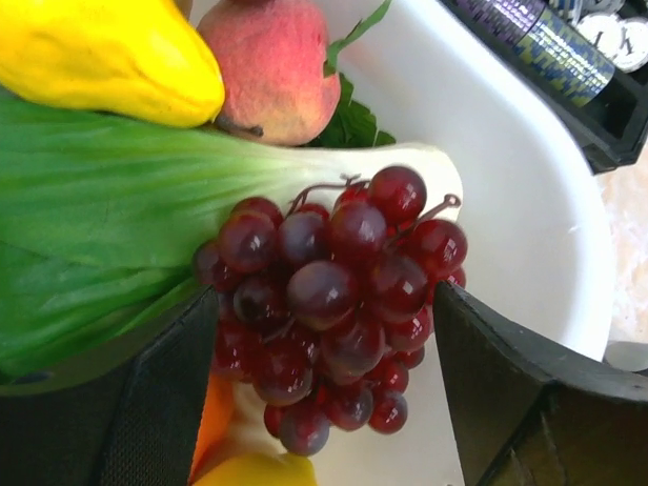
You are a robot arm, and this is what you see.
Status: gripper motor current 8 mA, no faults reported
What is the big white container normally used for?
Holding things, such as food or water
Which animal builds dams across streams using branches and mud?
The beaver
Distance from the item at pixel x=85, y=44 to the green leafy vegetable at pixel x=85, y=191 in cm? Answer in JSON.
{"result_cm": 5.0}
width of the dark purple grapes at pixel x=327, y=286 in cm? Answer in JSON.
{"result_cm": 2.2}
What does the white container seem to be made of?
It seems to be made of smooth, glossy plastic.
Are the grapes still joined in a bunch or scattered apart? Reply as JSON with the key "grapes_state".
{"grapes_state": "joined in a bunch"}
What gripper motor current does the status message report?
8 mA
